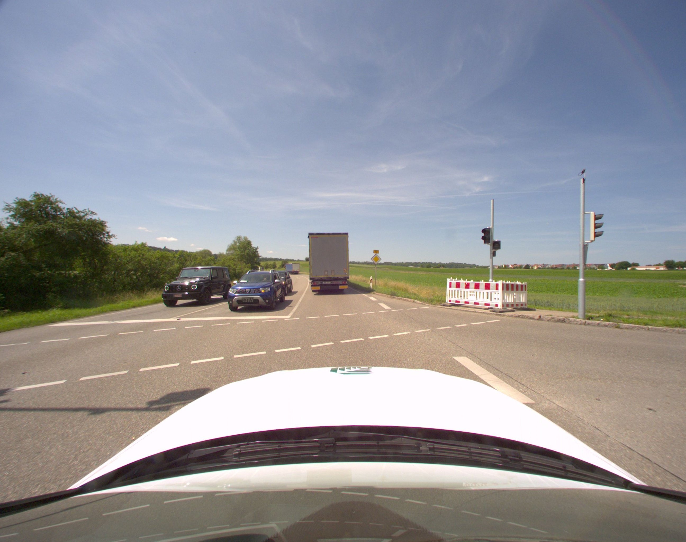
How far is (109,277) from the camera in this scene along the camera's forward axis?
933 inches

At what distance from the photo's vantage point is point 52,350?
5295 millimetres

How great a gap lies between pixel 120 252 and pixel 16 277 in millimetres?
8278

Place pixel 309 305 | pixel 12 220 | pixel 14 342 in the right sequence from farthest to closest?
1. pixel 12 220
2. pixel 309 305
3. pixel 14 342

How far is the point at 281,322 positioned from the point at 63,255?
19.5m

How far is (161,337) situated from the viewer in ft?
20.4

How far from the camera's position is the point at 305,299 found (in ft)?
47.2

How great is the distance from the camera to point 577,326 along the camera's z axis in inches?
280

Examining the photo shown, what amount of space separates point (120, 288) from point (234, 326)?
79.9 ft

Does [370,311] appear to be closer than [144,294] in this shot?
Yes

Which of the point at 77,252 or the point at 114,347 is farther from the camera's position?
the point at 77,252

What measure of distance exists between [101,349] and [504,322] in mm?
10007

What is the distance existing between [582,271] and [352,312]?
287 inches

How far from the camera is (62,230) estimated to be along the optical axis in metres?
16.5

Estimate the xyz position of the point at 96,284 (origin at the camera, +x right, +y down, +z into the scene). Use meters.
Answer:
(-19.95, 1.15, 20.41)

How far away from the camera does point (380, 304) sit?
11.7 metres

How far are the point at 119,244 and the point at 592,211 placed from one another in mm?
35424

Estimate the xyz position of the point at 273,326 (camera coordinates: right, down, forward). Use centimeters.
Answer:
(-213, 161, 735)

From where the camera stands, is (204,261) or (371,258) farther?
(204,261)

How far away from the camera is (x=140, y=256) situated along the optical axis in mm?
25218

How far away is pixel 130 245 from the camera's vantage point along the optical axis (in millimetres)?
25829

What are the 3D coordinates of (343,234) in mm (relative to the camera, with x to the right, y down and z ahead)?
(-280, -2160, 16123)

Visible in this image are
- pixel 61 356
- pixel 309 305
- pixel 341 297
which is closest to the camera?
pixel 61 356
